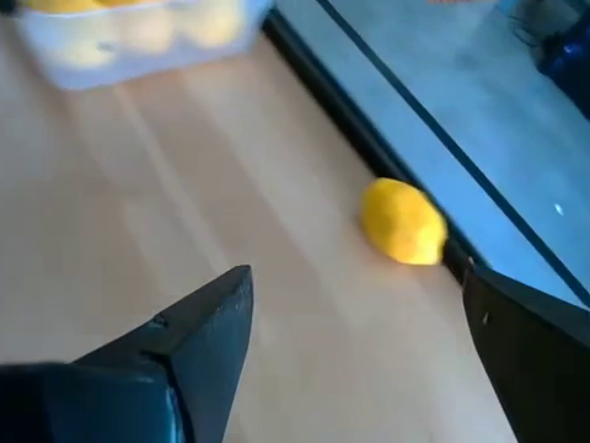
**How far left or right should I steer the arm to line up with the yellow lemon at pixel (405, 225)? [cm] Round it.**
right by 5

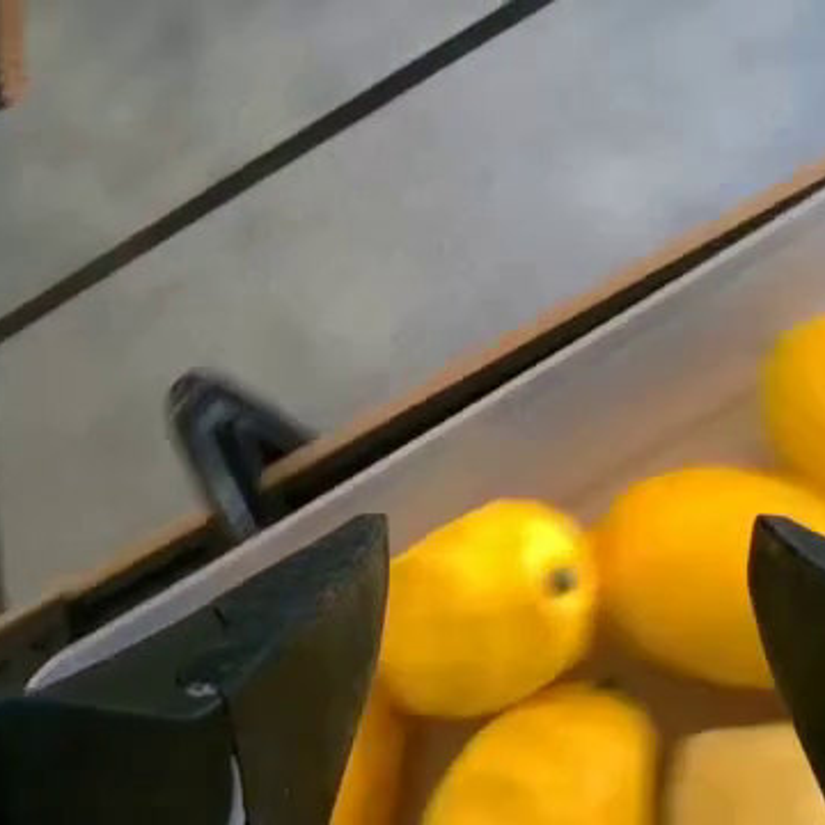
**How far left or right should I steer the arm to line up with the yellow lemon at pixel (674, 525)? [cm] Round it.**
right by 3

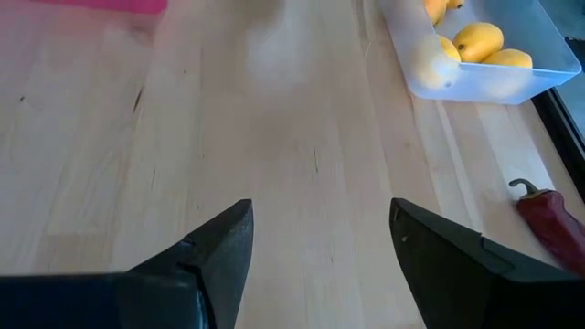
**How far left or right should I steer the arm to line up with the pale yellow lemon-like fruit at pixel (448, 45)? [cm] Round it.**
right by 16

